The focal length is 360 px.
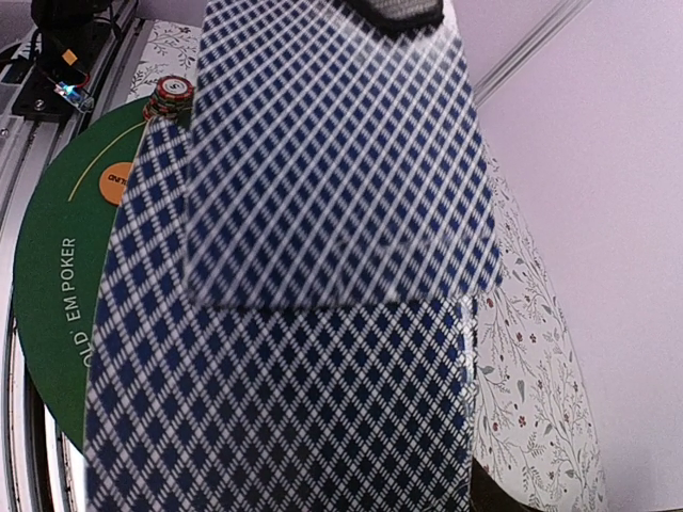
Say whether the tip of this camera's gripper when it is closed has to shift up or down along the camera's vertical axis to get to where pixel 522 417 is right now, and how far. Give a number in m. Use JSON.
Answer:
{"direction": "down", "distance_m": 0.163}

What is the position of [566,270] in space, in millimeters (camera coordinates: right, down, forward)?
(412, 31, 588)

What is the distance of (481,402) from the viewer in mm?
382

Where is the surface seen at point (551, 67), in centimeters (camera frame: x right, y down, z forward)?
(43.2, -38.7, 60.4)

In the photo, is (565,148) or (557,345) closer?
(557,345)

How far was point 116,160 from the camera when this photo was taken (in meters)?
0.29

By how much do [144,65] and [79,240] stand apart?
254 mm

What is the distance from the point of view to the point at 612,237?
0.51 m

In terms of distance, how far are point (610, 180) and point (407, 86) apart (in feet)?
2.13

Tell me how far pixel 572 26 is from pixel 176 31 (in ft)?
2.45

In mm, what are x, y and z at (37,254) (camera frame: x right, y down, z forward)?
(-241, 0, 217)

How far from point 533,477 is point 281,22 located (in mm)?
521

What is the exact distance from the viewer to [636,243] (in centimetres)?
47.2

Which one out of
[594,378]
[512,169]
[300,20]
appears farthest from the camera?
[512,169]

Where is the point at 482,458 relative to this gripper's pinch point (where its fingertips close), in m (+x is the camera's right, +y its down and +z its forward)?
(0.155, 0.177, 0.251)

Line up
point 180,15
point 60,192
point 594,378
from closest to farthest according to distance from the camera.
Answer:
point 60,192
point 180,15
point 594,378

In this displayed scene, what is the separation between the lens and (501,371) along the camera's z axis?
423 mm

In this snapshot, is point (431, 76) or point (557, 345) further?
point (557, 345)

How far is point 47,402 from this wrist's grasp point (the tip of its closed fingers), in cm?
22.8

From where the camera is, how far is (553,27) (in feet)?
1.88

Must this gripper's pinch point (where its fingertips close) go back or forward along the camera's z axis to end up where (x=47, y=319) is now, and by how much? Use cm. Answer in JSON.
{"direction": "forward", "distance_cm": 11.0}

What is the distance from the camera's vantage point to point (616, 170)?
1.656ft

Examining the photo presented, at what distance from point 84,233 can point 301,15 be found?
0.896 feet

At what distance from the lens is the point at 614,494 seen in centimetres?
42.1

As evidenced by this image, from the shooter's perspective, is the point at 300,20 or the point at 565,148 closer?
the point at 300,20

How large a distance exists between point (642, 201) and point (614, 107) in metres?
0.18

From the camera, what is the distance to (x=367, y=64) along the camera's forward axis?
6.8 cm
